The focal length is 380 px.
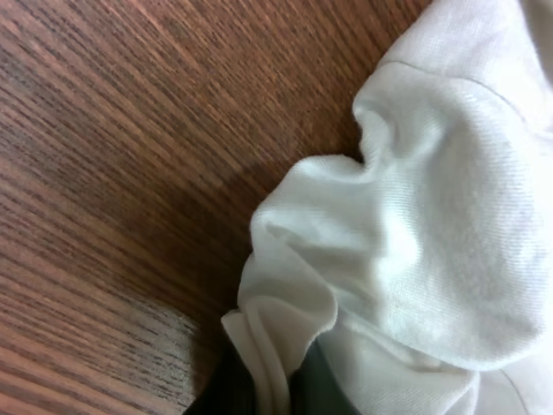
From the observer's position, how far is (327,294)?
92 millimetres

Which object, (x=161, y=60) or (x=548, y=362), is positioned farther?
(x=548, y=362)

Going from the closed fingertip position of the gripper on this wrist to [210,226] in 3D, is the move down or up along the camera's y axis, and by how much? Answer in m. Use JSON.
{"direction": "up", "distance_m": 0.030}

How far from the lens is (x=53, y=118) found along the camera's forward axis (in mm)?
65

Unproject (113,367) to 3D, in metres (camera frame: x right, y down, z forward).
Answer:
(-0.039, 0.038, 0.089)

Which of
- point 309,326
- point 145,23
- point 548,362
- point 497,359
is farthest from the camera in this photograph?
point 548,362

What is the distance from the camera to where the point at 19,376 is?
8.2 cm

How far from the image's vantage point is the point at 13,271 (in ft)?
0.24

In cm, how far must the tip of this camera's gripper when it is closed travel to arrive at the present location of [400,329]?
3.8

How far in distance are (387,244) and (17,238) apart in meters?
0.08

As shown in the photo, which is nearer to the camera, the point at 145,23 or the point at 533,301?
the point at 145,23

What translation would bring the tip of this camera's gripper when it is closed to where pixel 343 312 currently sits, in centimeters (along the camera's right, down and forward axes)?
(1.9, -0.5, 0.7)

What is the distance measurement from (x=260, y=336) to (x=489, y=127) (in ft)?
0.23

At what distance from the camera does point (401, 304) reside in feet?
0.34

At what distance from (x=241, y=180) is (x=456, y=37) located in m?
0.06

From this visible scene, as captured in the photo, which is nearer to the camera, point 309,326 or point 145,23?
point 145,23

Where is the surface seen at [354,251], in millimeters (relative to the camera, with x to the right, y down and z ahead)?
(20, 11, 95)

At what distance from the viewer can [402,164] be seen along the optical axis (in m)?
0.09

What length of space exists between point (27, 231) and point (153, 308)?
0.03m

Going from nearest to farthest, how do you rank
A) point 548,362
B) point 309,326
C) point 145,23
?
point 145,23 < point 309,326 < point 548,362

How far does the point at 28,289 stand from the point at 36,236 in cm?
1.2

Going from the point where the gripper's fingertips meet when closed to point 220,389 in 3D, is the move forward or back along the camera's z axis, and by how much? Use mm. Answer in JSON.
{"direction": "back", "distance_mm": 33}

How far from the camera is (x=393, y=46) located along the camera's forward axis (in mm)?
82

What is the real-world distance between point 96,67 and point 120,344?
6.1 centimetres

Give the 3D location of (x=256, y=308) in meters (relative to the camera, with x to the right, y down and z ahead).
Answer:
(-0.005, 0.024, 0.088)

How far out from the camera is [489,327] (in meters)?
0.11

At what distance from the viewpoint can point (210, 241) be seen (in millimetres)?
84
